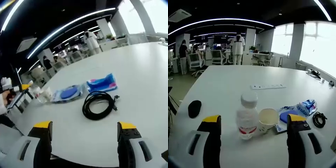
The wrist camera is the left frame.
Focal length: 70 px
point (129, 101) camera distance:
19.9 cm
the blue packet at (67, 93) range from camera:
39.0 cm
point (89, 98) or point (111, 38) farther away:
point (111, 38)
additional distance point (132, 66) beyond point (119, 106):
15.7 cm
